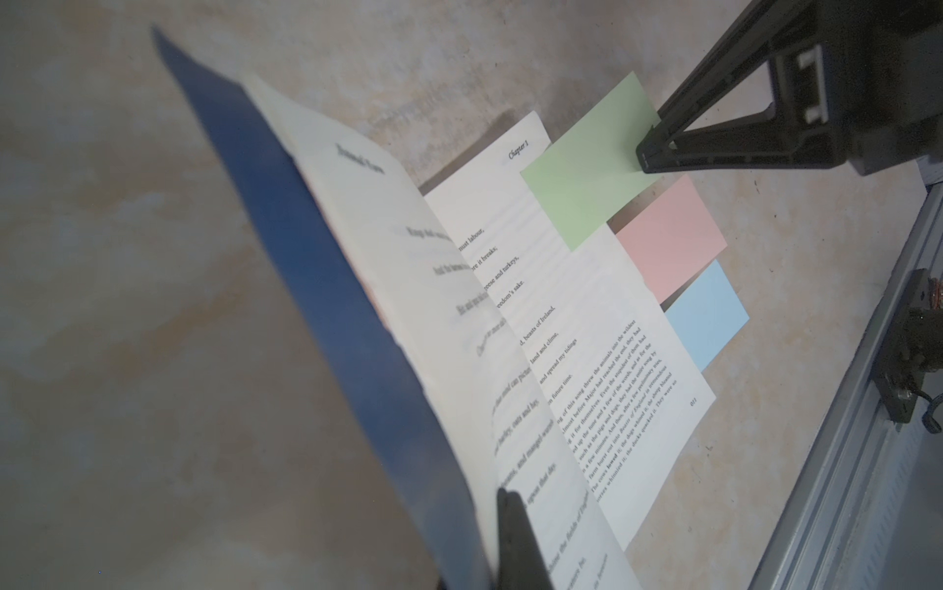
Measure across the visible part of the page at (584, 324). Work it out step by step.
Real span: about 21.0 cm
Edge pixels: (485, 148), (668, 472)
Span in the image = sqrt((668 - 485)^2 + (472 - 148)^2) = 372 px
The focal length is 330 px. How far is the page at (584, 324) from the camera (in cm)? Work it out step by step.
Depth = focal length * real span / span in the image = 330 * 21.0 / 372 = 18.6 cm
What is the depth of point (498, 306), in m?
0.162
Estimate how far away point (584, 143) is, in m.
0.178
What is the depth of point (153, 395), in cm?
11.6
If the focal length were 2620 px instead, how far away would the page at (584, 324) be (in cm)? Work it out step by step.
Depth = focal length * real span / span in the image = 2620 * 21.0 / 372 = 147.9 cm
